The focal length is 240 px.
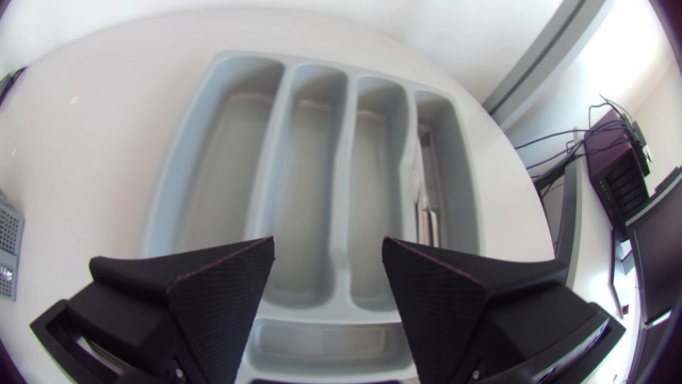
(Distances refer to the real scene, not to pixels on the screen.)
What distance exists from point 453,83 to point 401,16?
0.203 meters

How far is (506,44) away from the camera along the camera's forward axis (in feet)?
1.439

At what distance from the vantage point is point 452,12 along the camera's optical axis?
1.309ft

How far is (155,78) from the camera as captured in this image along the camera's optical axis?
0.263 meters

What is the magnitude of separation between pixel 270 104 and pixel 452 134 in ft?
0.693

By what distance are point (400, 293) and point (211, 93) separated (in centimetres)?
24.4

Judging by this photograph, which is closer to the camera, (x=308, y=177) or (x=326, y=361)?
(x=326, y=361)

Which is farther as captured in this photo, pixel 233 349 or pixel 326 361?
pixel 326 361

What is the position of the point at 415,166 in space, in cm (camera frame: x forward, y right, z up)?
(24.9, 9.0, 1.4)

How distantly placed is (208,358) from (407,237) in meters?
0.185

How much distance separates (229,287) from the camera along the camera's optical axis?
0.069 metres

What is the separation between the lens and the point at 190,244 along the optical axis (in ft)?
0.604

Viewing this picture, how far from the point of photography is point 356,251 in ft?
0.689

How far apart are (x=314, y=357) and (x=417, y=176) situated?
0.200 m

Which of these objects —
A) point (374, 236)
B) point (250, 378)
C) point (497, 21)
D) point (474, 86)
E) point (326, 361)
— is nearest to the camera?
point (250, 378)

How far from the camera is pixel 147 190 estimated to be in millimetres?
196

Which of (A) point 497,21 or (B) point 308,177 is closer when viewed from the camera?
(B) point 308,177

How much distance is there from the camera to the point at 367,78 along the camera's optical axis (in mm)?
242

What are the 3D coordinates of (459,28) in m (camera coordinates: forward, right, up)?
(0.433, 0.305, 0.360)

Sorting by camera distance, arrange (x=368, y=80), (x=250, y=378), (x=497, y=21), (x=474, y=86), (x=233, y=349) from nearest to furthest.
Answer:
(x=233, y=349) < (x=250, y=378) < (x=368, y=80) < (x=497, y=21) < (x=474, y=86)

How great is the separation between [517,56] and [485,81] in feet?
0.453

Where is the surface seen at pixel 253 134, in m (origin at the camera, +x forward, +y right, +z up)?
(0.246, -0.083, 0.048)

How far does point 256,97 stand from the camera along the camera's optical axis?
0.860 ft
